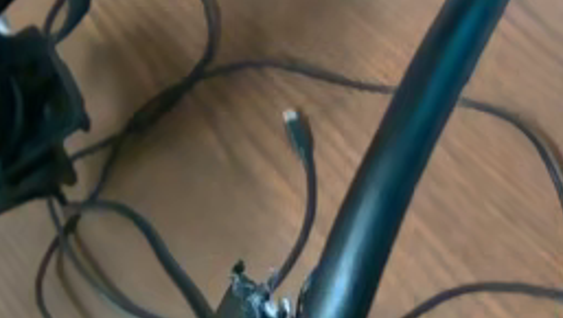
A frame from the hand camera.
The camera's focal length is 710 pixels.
What's nearer the camera in this picture, the point at 77,58 or the point at 202,268?
[1] the point at 202,268
[2] the point at 77,58
1

For this image, is the point at 136,20 less than 33 centimetres away from the camera?
[1] Yes
[2] No
2

Does the point at 500,58 or the point at 27,139 sit farther from the camera?
[1] the point at 500,58
[2] the point at 27,139
1

Estimate the camera's range to the point at 553,152.
[1] 71 centimetres
[2] 45 centimetres
2

Tell me the distance from the camera to the point at 259,216.
[1] 46 centimetres
[2] 28 centimetres
1

Length of the straight line joining the point at 553,152 and the point at 500,58?
[1] 7 centimetres
[2] 10 centimetres
1

